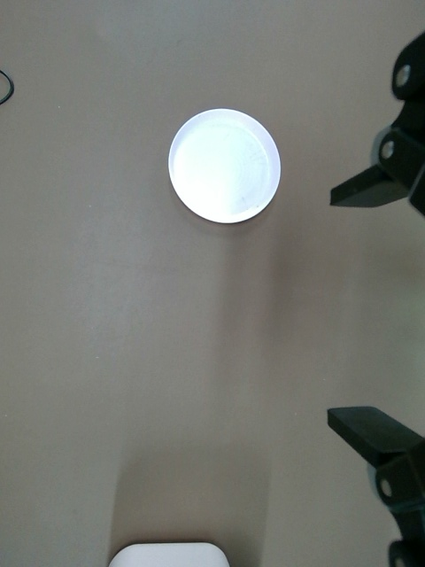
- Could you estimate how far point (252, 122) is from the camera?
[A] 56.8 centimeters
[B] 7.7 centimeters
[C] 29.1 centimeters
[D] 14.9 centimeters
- [A] 56.8 centimeters
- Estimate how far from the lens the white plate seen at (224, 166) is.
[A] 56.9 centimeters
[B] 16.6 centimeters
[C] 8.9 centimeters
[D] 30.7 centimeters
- [A] 56.9 centimeters
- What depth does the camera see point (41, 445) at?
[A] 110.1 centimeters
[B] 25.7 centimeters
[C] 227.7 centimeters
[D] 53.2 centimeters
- [D] 53.2 centimeters
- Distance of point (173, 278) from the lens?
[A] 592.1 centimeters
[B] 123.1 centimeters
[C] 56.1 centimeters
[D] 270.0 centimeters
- [C] 56.1 centimeters
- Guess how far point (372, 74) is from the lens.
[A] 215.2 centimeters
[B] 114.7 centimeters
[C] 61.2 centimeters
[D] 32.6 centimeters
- [C] 61.2 centimeters
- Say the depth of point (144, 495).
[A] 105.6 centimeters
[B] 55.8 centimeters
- [B] 55.8 centimeters
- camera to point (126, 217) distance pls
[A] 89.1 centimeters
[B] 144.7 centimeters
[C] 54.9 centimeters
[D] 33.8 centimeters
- [C] 54.9 centimeters
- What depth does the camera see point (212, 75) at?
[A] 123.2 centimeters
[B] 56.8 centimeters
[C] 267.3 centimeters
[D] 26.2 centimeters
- [B] 56.8 centimeters
